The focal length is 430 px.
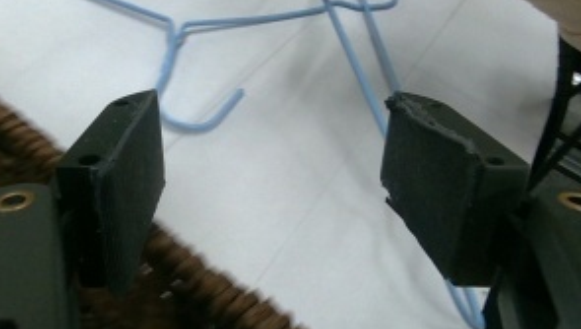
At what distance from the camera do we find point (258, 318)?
0.097 m

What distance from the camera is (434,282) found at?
0.251 m

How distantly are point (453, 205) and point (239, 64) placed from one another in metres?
0.251

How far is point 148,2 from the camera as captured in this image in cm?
33.1

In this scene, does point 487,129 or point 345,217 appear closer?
point 345,217

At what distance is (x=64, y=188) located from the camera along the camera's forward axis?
7.2 cm

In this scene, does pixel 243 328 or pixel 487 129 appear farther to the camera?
pixel 487 129

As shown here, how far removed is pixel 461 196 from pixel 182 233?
0.172 m

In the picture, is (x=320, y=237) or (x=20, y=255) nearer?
(x=20, y=255)

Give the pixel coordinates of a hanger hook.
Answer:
(195, 127)

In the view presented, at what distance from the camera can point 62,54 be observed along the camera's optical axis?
279mm

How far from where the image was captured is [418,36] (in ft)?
1.270

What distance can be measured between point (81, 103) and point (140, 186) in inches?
7.98

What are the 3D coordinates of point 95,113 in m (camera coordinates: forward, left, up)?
(0.259, 0.123, 0.032)

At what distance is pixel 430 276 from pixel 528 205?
18.3cm

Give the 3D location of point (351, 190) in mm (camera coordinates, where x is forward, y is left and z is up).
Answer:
(275, -37, -16)

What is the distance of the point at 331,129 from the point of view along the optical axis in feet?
0.984

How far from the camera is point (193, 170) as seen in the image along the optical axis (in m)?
0.254
